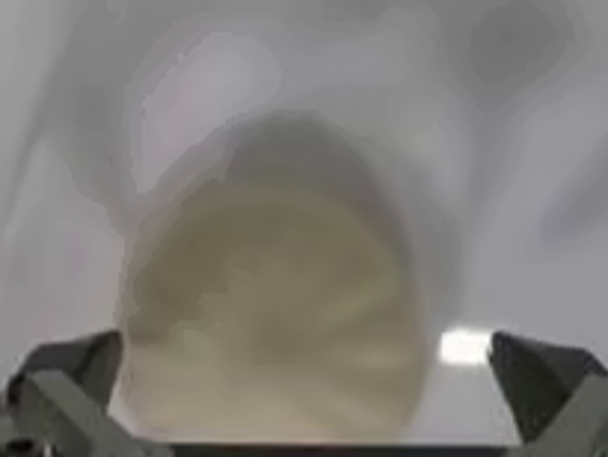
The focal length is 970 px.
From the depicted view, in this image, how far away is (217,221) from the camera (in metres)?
0.257

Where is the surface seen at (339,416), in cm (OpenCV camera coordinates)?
(0.9, 4.9, 26.5)

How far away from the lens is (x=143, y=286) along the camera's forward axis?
0.850ft

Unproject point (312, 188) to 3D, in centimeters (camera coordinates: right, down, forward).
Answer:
(0.2, -1.1, 26.1)

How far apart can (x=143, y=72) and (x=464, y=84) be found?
0.276ft

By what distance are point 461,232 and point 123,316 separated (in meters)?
0.093

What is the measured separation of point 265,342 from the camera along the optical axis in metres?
0.261

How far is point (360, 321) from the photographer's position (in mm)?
262

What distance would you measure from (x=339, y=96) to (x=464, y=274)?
2.33 inches

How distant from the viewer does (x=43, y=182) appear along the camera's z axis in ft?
0.803

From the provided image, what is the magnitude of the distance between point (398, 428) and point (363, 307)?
35mm

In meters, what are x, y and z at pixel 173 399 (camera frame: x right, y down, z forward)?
(-0.036, 0.046, 0.268)

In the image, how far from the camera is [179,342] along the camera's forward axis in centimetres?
26.0

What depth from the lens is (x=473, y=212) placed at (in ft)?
0.869

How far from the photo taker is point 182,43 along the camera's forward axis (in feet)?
0.788

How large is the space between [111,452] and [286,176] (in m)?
0.117

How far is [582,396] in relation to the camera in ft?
0.609
